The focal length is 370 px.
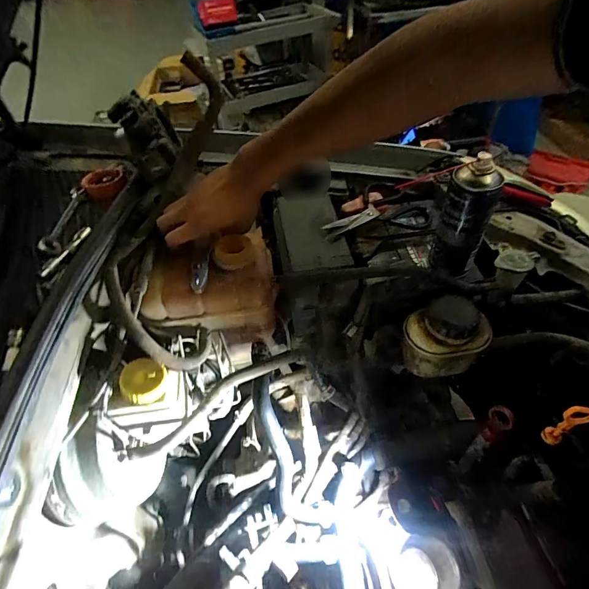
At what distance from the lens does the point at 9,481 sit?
0.306 meters

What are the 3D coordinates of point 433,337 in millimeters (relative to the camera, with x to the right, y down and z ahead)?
(189, 58, 507)

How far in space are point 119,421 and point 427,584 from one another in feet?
1.674

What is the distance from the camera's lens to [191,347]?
2.118 feet

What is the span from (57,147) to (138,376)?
46.4cm

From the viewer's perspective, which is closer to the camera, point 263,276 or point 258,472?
point 263,276

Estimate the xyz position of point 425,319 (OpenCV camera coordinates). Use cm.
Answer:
(18.3, 3.5, 52.5)

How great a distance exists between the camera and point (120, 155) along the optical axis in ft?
2.097

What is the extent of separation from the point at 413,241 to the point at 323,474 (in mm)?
407

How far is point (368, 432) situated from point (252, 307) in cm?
28.4

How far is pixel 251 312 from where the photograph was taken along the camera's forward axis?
522 mm

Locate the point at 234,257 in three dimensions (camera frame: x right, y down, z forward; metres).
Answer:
(-0.081, -0.049, 0.504)

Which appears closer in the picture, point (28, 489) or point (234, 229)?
point (28, 489)

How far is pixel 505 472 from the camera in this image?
543 mm

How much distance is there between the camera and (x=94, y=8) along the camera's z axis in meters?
0.478

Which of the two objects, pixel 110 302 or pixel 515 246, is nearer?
pixel 110 302

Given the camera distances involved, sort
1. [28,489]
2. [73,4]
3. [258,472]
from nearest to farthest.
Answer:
[28,489]
[73,4]
[258,472]

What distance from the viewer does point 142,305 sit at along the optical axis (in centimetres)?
49.4

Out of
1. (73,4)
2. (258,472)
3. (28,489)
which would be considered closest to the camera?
(28,489)

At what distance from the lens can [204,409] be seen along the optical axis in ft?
1.585

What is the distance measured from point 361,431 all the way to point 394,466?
7.1cm

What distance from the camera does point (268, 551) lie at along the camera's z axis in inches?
19.27

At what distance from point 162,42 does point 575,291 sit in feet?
2.462
